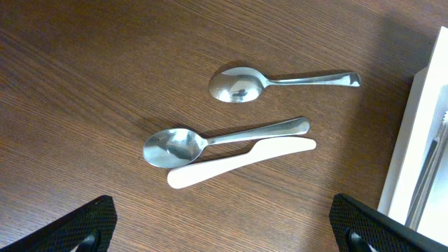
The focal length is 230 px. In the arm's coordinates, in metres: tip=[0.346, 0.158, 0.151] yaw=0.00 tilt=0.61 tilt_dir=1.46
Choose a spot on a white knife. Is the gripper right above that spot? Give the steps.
White knife: at (187, 175)
Where the gripper would land: (212, 178)
Error right in the picture ≈ -0.027 m
Error up in the picture ≈ 0.003 m
Picture right, in the arm's axes = (cos(yaw), sin(yaw)) = (cos(0.00), sin(0.00)) = (1.000, 0.000)
Picture up, in the arm's axes = (-sin(yaw), cos(yaw)) = (0.000, 1.000)
Move = error right × picture right + error up × picture up = -0.027 × (1.000, 0.000) + 0.003 × (0.000, 1.000) = (-0.027, 0.003) m
Goal = tip + move = (0.346, 0.158) + (-0.027, 0.003) = (0.319, 0.161) m
Distance to move = √((-0.027)² + 0.003²) = 0.027 m
Lined up (within 0.02 m)? 0.027 ≥ 0.02, so no
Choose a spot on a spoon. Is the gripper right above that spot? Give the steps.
Spoon: at (236, 86)
Where the gripper would land: (212, 178)
Error right in the picture ≈ 0.027 m
Error up in the picture ≈ 0.105 m
Picture right, in the arm's axes = (cos(yaw), sin(yaw)) = (cos(0.00), sin(0.00)) = (1.000, 0.000)
Picture up, in the arm's axes = (-sin(yaw), cos(yaw)) = (0.000, 1.000)
Move = error right × picture right + error up × picture up = 0.027 × (1.000, 0.000) + 0.105 × (0.000, 1.000) = (0.027, 0.105) m
Goal = tip + move = (0.346, 0.158) + (0.027, 0.105) = (0.373, 0.263) m
Distance to move = √(0.027² + 0.105²) = 0.108 m
Lined up (within 0.02 m)? 0.108 ≥ 0.02, so no
